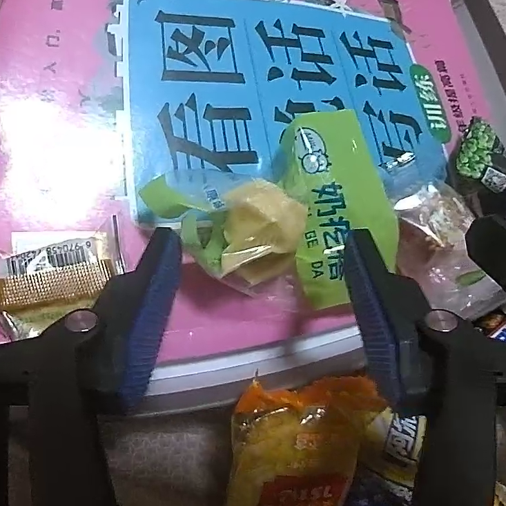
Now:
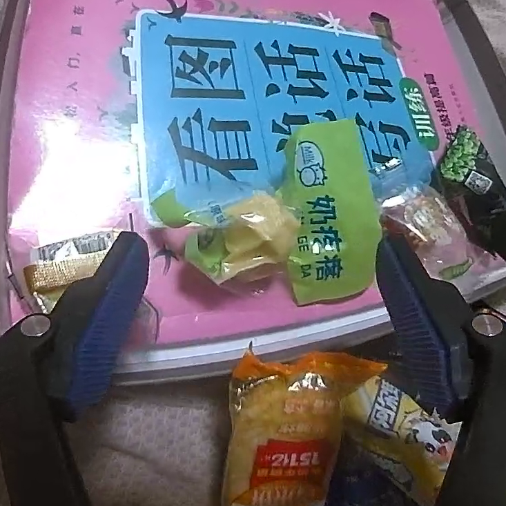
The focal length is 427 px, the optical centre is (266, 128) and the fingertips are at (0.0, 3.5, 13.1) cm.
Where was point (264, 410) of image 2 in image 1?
[272, 446]
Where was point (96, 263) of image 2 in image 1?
[85, 272]
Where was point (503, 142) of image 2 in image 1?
out of view
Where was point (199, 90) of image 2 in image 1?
[194, 72]
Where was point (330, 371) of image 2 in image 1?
[346, 400]
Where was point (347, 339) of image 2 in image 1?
[356, 357]
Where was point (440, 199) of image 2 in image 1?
[458, 199]
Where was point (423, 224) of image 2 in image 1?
[440, 226]
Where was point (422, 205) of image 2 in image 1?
[439, 206]
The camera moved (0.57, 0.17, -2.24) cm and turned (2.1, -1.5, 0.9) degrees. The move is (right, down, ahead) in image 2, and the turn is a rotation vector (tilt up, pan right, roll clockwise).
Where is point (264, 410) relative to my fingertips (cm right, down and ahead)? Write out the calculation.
Match in image 1: (272, 446)
Lens distortion: too large to triangulate
Estimated depth ≈ 10.7 cm
Right of the camera ≈ -0.1 cm
Down from the camera ≈ 8.4 cm
From the fingertips = (right, down, depth) − fingertips = (-0.1, 8.4, 10.7) − (0.0, 3.5, 13.1) = (-0.1, 4.9, -2.4) cm
Between the fingers? no
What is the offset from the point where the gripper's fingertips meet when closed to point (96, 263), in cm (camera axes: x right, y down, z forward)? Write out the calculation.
Match in image 1: (85, 272)
Lens distortion: too large to triangulate
Estimated depth ≈ 12.6 cm
Right of the camera ≈ -5.5 cm
Down from the camera ≈ 4.4 cm
From the fingertips = (right, down, depth) − fingertips = (-5.5, 4.4, 12.6) − (0.0, 3.5, 13.1) = (-5.5, 0.9, -0.5) cm
Between the fingers? no
